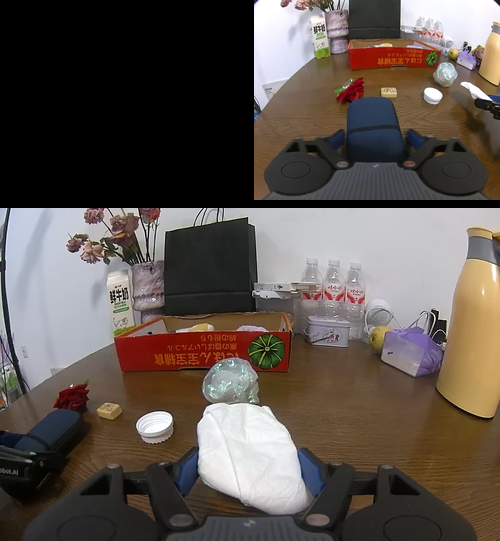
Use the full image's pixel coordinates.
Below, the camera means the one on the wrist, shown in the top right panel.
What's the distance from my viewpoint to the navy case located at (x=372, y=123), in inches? 5.2 in
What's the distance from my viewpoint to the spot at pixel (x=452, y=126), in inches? 6.7 in
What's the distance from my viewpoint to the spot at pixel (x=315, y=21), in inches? 15.1 in
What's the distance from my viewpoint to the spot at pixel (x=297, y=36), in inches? 21.0 in
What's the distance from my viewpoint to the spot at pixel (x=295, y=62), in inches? 25.4 in
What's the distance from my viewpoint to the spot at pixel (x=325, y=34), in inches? 17.8 in
